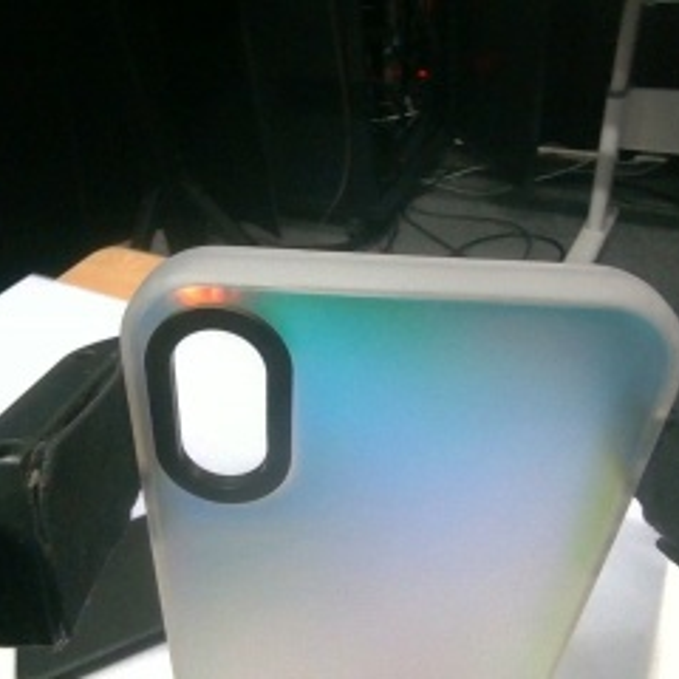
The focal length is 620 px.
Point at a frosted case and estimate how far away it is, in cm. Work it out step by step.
Location: (400, 468)
Opposite edges: (140, 462), (646, 462)
Span in pixels = 646 - 140 = 506 px
Actual span ≈ 6.8 cm
Distance = focal length · actual span / span in pixels = 620 · 6.8 / 506 = 8.3 cm
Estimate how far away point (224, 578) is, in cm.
9.5
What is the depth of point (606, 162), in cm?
151.6
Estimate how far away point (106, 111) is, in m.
1.455
